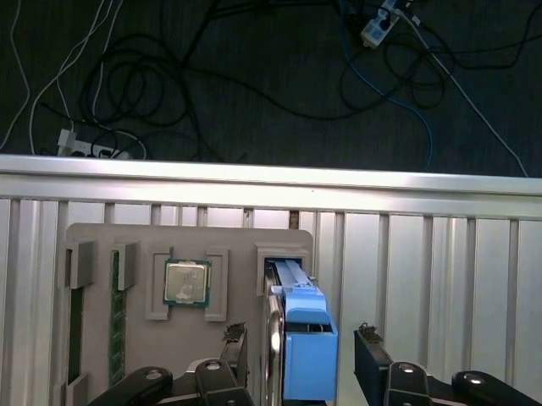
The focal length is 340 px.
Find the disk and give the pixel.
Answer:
(304, 342)

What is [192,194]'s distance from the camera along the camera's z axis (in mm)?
289

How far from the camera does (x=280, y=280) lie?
19.1 centimetres

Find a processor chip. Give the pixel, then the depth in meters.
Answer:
(185,282), 0.267 meters

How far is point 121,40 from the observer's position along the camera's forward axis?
111.0cm

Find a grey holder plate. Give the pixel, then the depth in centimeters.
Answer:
(229, 242), 28.2 centimeters

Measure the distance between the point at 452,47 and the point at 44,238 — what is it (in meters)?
1.304

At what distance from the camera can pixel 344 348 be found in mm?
291

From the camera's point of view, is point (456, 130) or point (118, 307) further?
point (456, 130)

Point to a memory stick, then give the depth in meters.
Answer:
(116, 314), 0.260 meters

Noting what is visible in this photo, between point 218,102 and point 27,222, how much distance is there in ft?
2.958

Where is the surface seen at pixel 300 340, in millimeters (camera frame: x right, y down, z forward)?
(12, 52, 131)

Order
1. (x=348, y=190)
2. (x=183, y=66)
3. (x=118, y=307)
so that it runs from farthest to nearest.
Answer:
(x=183, y=66), (x=348, y=190), (x=118, y=307)

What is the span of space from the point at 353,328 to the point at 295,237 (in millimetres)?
96

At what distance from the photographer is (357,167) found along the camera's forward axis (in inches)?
44.10

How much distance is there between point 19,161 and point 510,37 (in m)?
1.449

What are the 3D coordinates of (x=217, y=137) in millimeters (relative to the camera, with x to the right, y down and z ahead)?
(-177, -231, 1108)

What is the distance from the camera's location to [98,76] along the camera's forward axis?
3.645 ft

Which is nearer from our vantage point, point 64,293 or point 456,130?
point 64,293

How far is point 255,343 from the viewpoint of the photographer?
0.278 metres

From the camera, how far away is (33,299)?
0.921 feet
